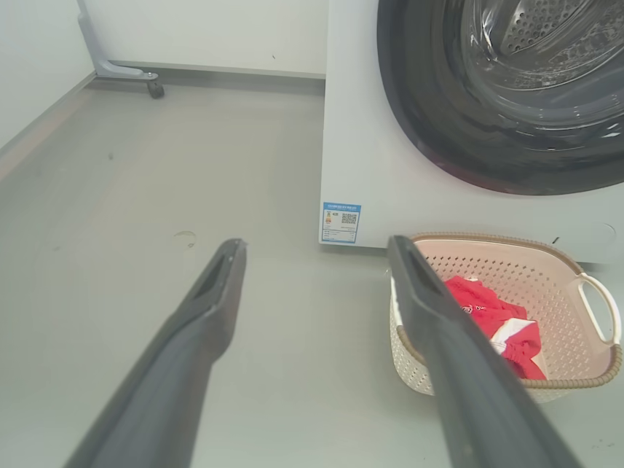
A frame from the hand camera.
<question>Between the handle at pixel (596, 284) and the basket, which is further from where the shot was taken?</question>
<answer>The basket.</answer>
<question>Estimate the blue-edged label's real width, not how big it looks in the image. Roughly is fine.</question>
<answer>7 centimeters.</answer>
